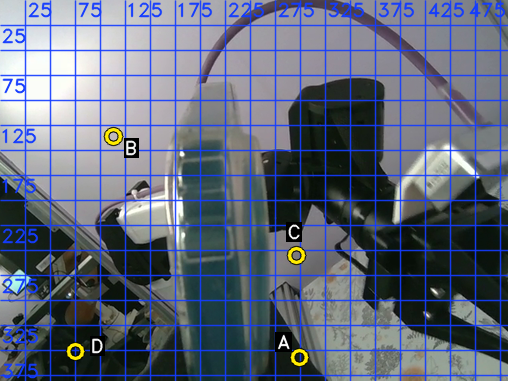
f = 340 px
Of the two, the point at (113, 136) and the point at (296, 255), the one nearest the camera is the point at (113, 136).
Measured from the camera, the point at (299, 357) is 2.4 inches away.
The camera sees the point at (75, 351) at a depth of 129.2 inches.
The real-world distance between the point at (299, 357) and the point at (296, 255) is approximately 33.4 inches.
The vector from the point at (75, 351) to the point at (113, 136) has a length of 134.3 inches.
